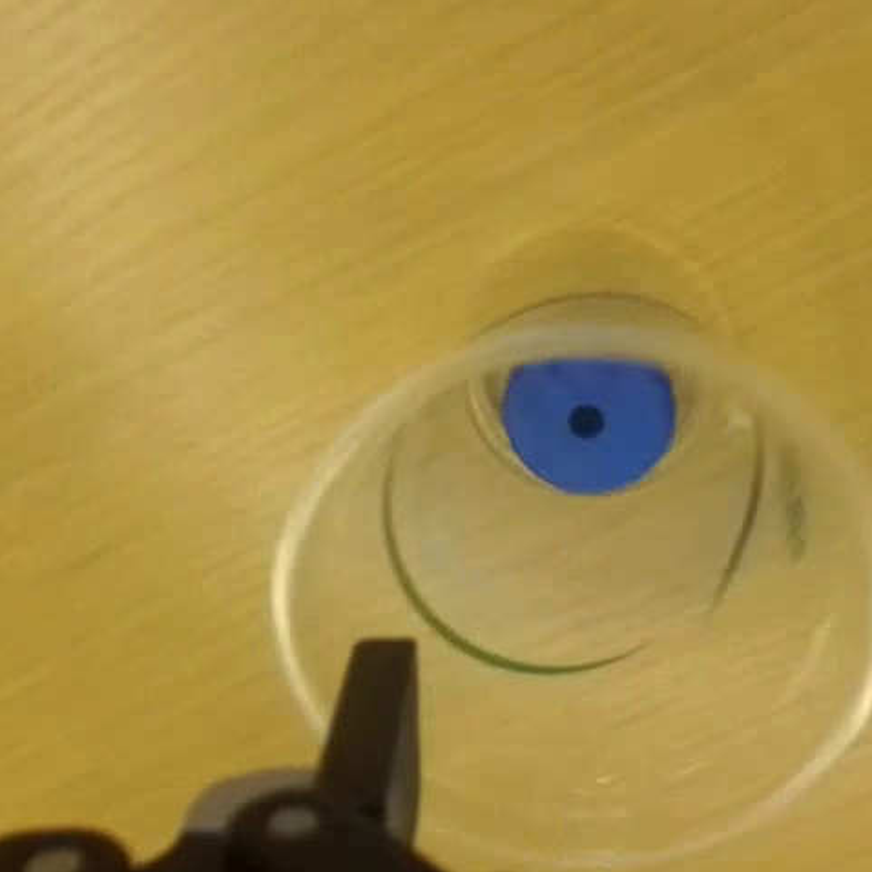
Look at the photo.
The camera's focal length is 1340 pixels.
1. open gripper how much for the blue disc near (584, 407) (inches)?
1.5 in.
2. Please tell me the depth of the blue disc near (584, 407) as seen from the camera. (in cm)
29.2 cm.
